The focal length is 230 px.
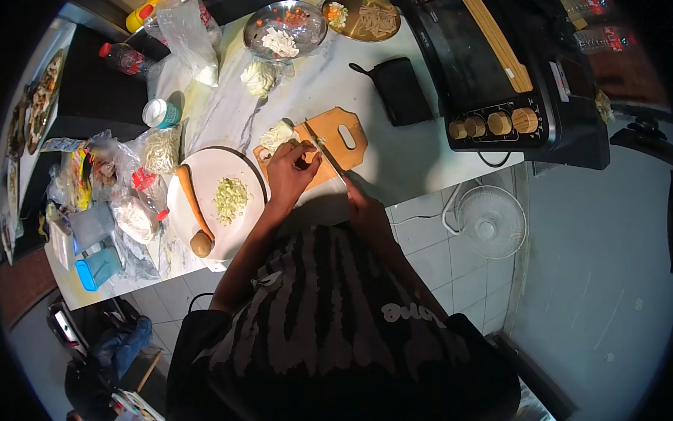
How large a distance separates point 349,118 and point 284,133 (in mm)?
142

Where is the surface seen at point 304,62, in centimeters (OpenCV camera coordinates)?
(-7.4, -33.7, 43.6)

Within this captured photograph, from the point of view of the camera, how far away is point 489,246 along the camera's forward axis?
1144 millimetres

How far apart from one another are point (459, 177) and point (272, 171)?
462 mm

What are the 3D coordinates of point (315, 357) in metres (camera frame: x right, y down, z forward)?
(-0.020, 0.134, 0.177)

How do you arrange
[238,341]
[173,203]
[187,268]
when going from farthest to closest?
[187,268], [173,203], [238,341]

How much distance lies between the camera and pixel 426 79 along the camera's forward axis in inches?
18.40

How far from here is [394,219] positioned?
4.963ft

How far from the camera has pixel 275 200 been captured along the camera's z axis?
44.0 cm

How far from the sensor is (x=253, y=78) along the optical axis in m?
0.392

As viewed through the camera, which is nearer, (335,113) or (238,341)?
(238,341)

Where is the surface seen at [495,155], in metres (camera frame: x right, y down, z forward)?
(0.461, -0.165, 0.531)

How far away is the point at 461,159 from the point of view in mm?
525

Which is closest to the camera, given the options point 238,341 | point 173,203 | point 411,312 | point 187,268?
point 238,341

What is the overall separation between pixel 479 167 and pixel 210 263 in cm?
76.1

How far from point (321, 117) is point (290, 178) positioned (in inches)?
6.06

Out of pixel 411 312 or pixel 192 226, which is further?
pixel 192 226

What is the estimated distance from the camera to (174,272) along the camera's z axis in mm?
497

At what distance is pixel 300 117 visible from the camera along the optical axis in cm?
46.5

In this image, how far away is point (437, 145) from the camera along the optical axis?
20.02 inches

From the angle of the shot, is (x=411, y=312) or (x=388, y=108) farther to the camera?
(x=388, y=108)

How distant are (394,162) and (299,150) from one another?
8.41 inches

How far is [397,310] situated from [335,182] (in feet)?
1.066
